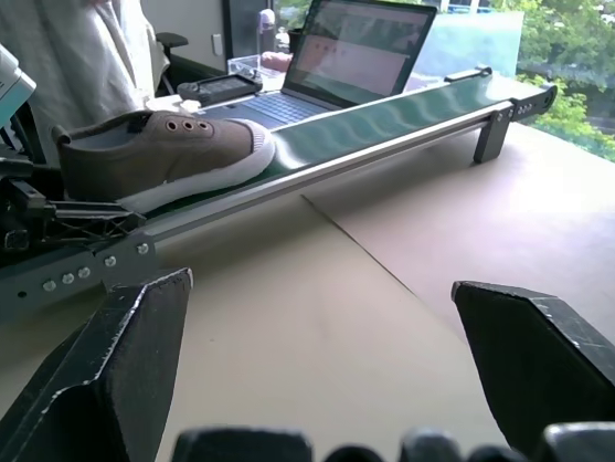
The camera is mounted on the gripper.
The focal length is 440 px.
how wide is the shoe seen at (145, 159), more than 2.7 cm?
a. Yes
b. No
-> a. Yes
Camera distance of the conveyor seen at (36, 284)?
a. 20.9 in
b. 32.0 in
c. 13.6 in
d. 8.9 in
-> d. 8.9 in
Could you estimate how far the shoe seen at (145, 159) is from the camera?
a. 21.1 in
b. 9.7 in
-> b. 9.7 in
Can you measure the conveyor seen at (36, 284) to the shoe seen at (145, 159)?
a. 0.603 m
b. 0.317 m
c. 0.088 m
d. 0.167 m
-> c. 0.088 m
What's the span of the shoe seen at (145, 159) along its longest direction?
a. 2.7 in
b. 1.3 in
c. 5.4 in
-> c. 5.4 in
